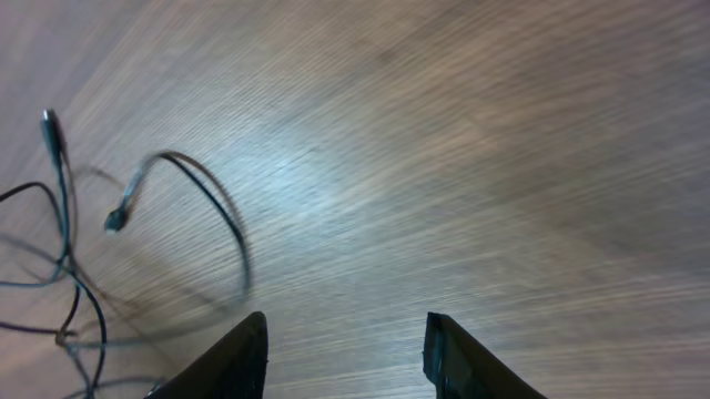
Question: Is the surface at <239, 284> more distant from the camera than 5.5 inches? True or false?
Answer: true

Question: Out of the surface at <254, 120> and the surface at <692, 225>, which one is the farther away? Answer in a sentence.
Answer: The surface at <254, 120> is farther.

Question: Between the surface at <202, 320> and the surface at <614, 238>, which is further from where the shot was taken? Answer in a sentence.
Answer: The more distant is the surface at <202, 320>.

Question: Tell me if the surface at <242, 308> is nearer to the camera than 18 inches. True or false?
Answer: true

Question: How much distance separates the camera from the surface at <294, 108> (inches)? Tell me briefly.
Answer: Somewhere near 6.9 inches.

